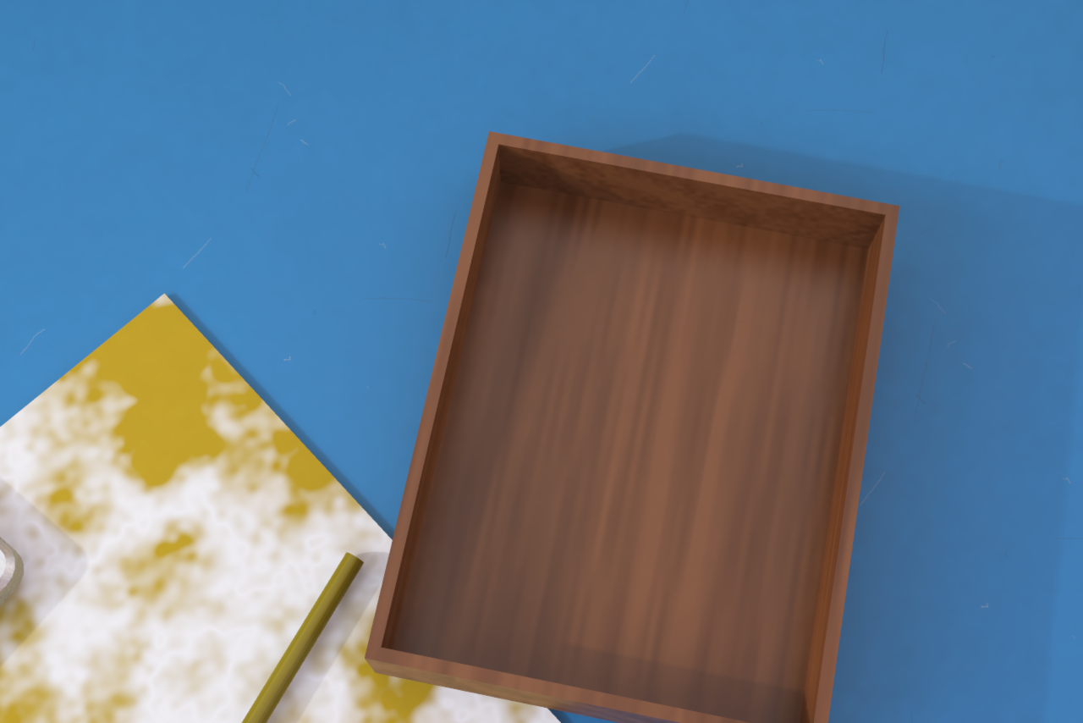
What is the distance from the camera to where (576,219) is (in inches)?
19.30

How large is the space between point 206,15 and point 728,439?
0.734 ft

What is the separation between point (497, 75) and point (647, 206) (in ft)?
0.228

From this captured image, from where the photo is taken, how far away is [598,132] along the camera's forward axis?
1.659 ft

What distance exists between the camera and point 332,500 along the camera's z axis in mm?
464

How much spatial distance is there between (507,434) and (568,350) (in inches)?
1.27

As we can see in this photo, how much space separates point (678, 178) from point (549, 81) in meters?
0.069

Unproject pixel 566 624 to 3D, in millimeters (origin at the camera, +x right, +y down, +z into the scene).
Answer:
(7, 76, 449)

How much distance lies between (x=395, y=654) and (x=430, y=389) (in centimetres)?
7.5

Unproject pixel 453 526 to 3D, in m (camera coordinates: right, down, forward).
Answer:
(-0.026, 0.048, 0.458)

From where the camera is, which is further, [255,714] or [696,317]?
[696,317]

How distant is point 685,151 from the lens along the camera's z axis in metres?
0.503

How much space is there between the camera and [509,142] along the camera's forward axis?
1.542 feet

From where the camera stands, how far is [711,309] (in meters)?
0.481

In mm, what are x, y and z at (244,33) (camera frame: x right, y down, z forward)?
(-98, -109, 517)

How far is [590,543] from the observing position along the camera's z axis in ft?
1.498

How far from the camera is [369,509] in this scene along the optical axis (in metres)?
0.465

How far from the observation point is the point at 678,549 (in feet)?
1.497

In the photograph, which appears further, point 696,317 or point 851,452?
point 696,317

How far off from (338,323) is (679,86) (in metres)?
0.136
